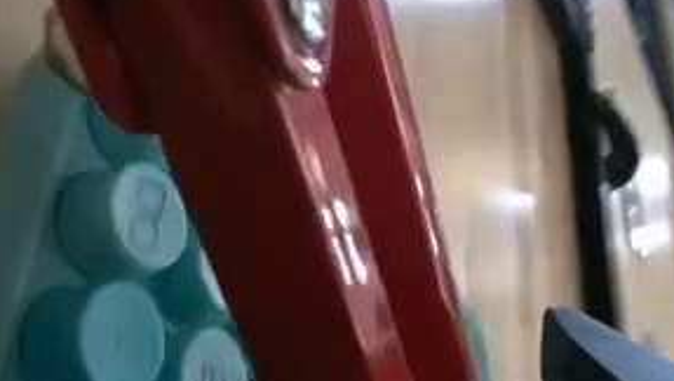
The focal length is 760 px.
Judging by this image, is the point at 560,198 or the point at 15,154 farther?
the point at 560,198

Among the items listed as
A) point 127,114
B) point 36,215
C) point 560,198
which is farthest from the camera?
point 560,198

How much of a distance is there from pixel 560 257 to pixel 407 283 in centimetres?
42.0

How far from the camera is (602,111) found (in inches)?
22.28

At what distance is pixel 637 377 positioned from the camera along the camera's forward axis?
0.079 meters

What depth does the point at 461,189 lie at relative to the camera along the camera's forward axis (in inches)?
13.66

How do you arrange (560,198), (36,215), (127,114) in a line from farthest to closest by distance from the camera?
1. (560,198)
2. (36,215)
3. (127,114)

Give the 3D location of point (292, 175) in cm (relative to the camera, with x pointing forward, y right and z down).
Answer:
(5.5, -0.3, -0.1)

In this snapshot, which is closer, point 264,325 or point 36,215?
point 264,325

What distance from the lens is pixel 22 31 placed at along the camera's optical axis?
0.150 metres

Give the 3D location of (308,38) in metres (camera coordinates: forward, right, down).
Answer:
(0.055, -0.002, -0.011)

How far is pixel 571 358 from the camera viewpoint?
9.2cm

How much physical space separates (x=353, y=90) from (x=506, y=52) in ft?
1.380

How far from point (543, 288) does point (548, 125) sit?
151 millimetres

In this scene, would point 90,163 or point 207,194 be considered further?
point 90,163

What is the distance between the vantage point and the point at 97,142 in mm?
122

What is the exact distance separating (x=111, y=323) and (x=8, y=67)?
0.061 metres

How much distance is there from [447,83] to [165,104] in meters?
0.318

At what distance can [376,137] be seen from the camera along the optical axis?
0.074 m

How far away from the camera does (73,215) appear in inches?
4.48

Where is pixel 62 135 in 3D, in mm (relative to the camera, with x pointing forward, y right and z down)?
(117, -41, -8)

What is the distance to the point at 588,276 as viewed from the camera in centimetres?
50.2
